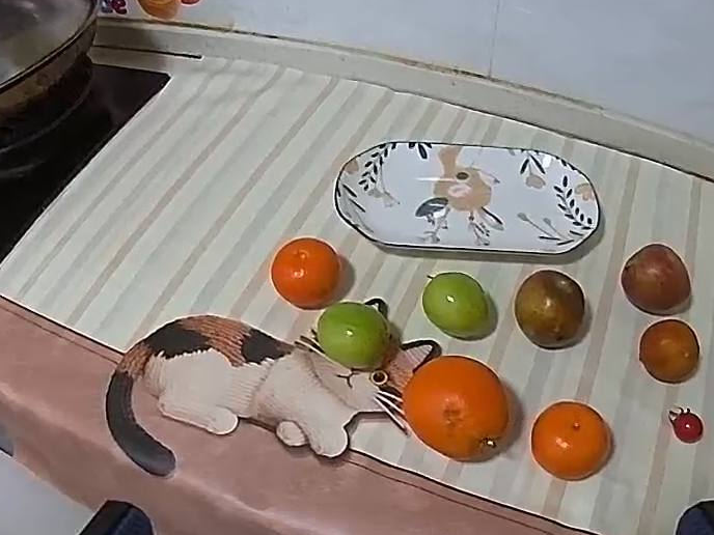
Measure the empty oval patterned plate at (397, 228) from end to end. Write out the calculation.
True span ≈ 27.9 cm
Endpoints: (334, 191), (601, 206)
Span in pixels = √((601 - 334)² + (206 - 191)²) = 267 px
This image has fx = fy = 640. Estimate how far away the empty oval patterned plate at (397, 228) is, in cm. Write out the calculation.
Distance = focal length × true span / span in pixels = 640 × 27.9 / 267 = 66.9 cm
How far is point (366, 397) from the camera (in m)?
0.532
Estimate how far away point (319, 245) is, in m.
0.568
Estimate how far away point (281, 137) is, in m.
0.726
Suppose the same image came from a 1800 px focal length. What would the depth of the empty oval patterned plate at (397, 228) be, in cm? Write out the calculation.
Distance = focal length × true span / span in pixels = 1800 × 27.9 / 267 = 188.1 cm
